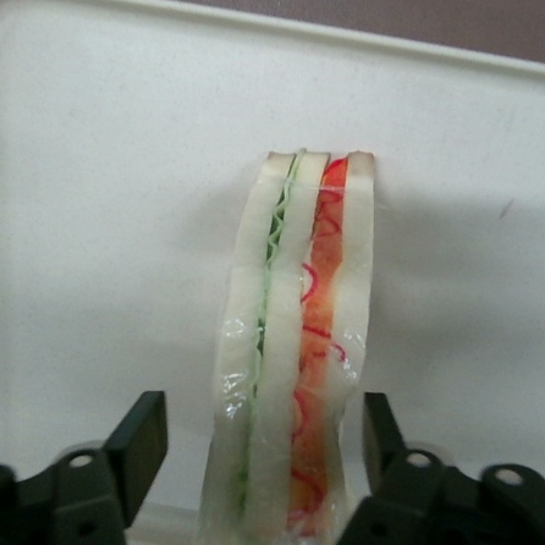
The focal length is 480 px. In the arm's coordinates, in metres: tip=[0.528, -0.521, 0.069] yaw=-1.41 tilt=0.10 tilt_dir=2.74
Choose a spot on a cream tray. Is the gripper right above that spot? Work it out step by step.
Cream tray: pixel (92, 142)
Spot straight below the gripper: (267, 409)
Gap right in the image ≈ -0.081 m
Gap up in the image ≈ 0.090 m
Image right, in the arm's axes = (cos(yaw), sin(yaw)) = (cos(-1.41), sin(-1.41)) = (0.160, -0.987)
Image up, in the arm's axes = (-sin(yaw), cos(yaw)) = (0.987, 0.160)
Move = gap right · image right + gap up · image up = -0.081 · (0.160, -0.987) + 0.090 · (0.987, 0.160) = (0.076, 0.094) m
New position = tip + move = (0.528, -0.521) + (0.076, 0.094) = (0.604, -0.427) m
Length of the move = √(0.076² + 0.094²) = 0.121 m
Lined up (within 0.02 m)? 0.121 ≥ 0.02, so no
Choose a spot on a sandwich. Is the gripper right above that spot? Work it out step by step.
Sandwich: pixel (299, 350)
Spot straight below the gripper: (267, 409)
Gap right in the image ≈ 0.012 m
Gap up in the image ≈ 0.026 m
Image right, in the arm's axes = (cos(yaw), sin(yaw)) = (cos(-1.41), sin(-1.41)) = (0.160, -0.987)
Image up, in the arm's axes = (-sin(yaw), cos(yaw)) = (0.987, 0.160)
Move = gap right · image right + gap up · image up = 0.012 · (0.160, -0.987) + 0.026 · (0.987, 0.160) = (0.028, -0.008) m
New position = tip + move = (0.528, -0.521) + (0.028, -0.008) = (0.556, -0.529) m
Length of the move = √(0.028² + (-0.008)²) = 0.029 m
Lined up (within 0.02 m)? 0.029 ≥ 0.02, so no
